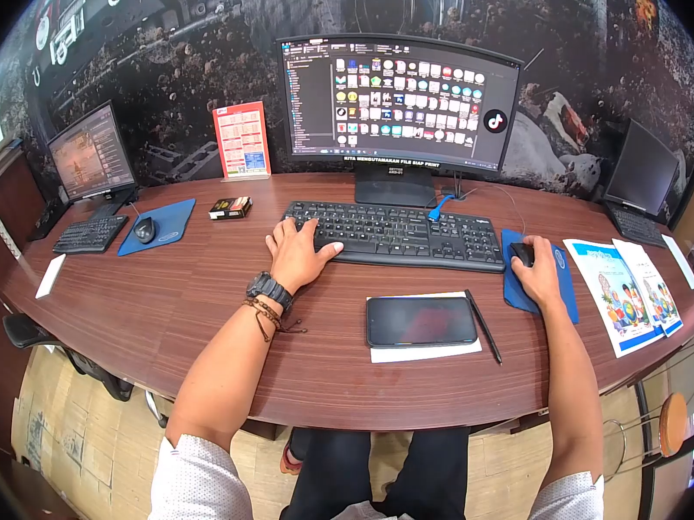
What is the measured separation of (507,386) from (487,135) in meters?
0.496

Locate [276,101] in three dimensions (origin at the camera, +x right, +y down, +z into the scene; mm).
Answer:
(-178, -402, 573)

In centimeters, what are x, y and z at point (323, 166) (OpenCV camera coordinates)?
(-6.5, -26.1, 71.5)

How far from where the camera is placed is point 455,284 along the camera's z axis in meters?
0.423

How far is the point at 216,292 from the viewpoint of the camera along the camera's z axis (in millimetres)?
422

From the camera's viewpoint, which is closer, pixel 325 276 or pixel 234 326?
pixel 234 326

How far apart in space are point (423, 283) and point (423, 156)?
0.295 m

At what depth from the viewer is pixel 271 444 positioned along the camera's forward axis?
836mm

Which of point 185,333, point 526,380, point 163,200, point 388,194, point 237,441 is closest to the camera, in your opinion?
point 526,380

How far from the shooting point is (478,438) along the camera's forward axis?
2.694ft

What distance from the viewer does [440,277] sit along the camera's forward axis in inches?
16.93

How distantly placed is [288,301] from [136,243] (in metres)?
0.474

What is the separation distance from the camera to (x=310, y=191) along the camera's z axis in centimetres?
62.0

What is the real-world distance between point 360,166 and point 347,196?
14.7 cm

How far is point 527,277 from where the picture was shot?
14.66 inches

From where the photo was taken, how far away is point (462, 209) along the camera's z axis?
56.3 centimetres

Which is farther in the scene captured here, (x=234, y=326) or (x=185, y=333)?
(x=185, y=333)

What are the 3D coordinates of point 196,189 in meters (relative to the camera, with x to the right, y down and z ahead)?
(-0.443, -0.208, 0.676)

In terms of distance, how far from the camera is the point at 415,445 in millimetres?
500

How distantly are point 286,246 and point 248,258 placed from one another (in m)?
0.118

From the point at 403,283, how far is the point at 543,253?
264 millimetres

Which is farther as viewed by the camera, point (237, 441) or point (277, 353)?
point (237, 441)

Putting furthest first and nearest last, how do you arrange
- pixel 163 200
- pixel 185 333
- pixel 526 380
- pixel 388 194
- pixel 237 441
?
pixel 237 441
pixel 163 200
pixel 388 194
pixel 185 333
pixel 526 380
